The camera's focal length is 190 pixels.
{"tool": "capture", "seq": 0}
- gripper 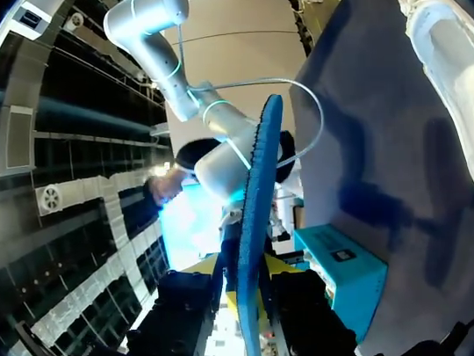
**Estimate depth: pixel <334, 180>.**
0.56 metres

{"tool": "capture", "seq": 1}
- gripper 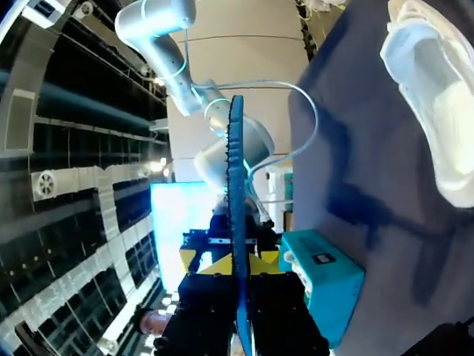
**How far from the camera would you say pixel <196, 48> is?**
1.91 metres

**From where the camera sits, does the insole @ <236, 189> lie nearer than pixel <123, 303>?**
yes

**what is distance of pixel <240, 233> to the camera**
0.09 metres

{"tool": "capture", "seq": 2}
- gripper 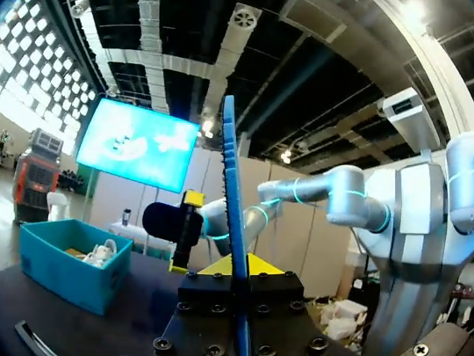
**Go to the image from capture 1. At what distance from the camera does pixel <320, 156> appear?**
0.60 metres

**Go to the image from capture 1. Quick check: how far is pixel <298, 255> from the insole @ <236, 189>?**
0.45 metres

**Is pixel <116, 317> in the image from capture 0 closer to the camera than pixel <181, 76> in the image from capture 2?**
yes

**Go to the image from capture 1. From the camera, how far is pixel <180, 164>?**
2.21 metres

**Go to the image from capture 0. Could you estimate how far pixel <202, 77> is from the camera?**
1.95 metres

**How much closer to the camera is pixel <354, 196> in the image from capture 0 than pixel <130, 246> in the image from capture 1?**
4.81 metres

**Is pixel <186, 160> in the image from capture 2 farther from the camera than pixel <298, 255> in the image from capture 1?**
yes

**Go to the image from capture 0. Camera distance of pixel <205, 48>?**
1.88 metres

